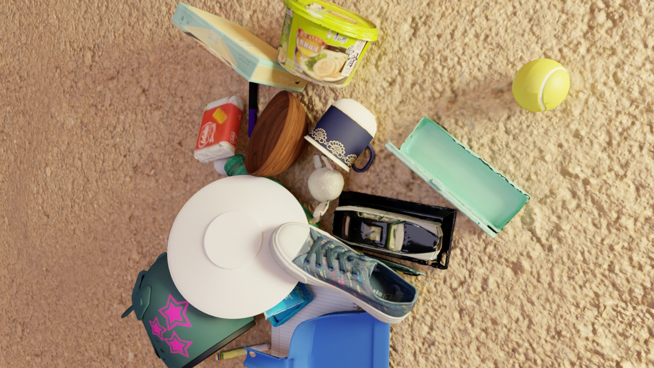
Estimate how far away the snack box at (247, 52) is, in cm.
76.4
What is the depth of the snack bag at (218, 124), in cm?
83.8
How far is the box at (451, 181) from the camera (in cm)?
63.2
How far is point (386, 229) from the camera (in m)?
0.663
